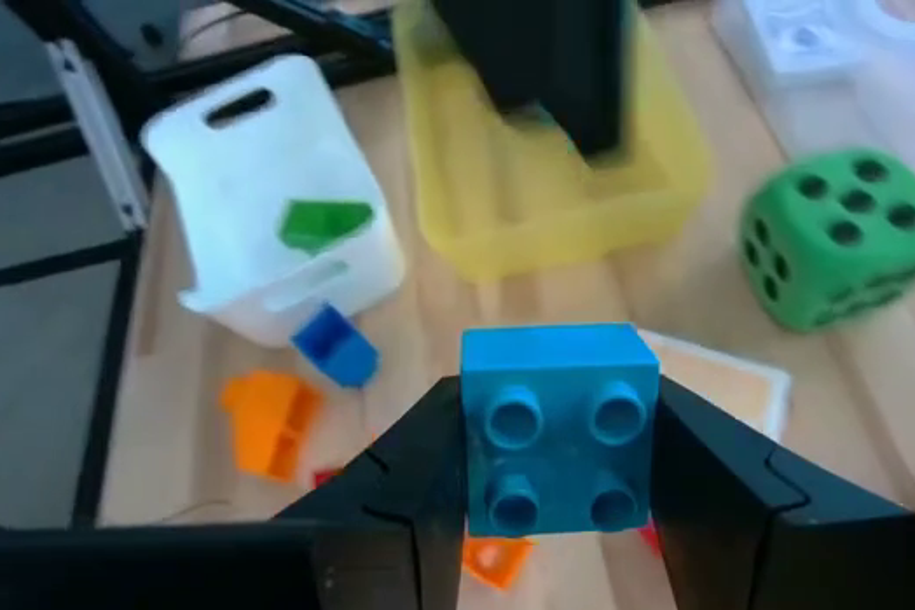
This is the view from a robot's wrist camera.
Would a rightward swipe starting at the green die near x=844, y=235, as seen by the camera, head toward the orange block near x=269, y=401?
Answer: No.
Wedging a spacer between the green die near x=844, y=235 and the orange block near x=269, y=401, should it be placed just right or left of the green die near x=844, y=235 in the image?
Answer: Left.
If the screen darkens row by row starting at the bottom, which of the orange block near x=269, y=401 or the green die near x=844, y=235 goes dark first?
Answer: The orange block.
